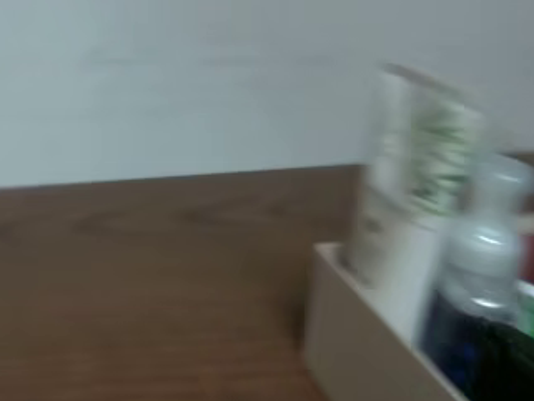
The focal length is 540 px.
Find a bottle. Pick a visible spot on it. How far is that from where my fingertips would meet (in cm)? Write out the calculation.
Where the fingertips would meet: pixel (198, 355), depth ≈ 9.5 cm
Bottle: pixel (484, 252), depth ≈ 29.8 cm
Ahead = object depth − fingertip depth = 29.8 − 9.5 = 20.3 cm
Right of the fingertips ≈ 15.7 cm
Down from the fingertips ≈ 1.5 cm
Distance = √(ahead² + right² + down²) = √(20.3² + 15.7² + 1.5²) = 25.7 cm
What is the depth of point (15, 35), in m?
0.54
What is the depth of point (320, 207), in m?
0.60
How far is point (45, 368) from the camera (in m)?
0.36
